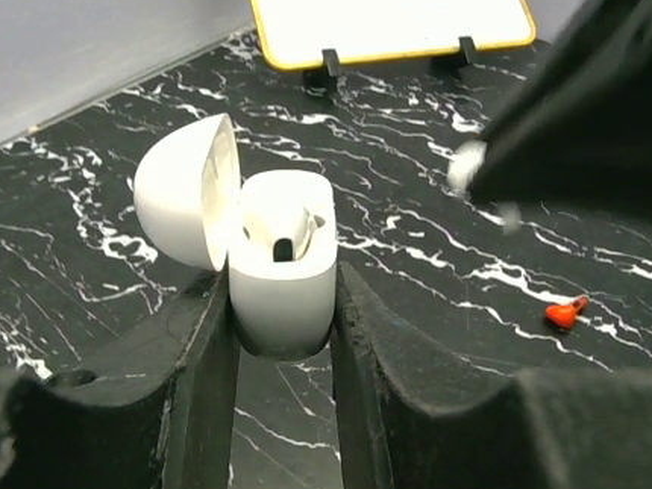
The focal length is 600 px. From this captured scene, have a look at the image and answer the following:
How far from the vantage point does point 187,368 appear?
84 millimetres

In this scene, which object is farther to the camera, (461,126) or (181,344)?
(461,126)

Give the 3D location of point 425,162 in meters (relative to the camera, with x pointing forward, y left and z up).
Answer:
(0.492, -0.081, 0.068)

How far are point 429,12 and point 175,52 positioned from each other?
0.908ft

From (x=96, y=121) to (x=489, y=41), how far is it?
15.72 inches

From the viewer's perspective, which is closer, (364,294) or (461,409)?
(461,409)

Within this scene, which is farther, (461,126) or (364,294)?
(461,126)

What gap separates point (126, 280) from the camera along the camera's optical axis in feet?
1.234

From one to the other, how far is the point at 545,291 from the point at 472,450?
0.379m

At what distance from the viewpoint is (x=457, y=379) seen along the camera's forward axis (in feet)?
0.254

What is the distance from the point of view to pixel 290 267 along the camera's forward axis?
10.6 cm

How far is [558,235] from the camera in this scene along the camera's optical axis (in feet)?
1.420

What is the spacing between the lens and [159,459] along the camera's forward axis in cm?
6.8

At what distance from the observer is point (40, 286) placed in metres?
0.367

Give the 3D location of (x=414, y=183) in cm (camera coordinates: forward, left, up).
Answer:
(47.0, -6.9, 4.8)

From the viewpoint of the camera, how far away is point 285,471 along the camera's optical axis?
292 mm

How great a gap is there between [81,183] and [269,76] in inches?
9.15

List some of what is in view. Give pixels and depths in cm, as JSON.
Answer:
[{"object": "white charging case", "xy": [279, 246], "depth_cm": 10.8}]
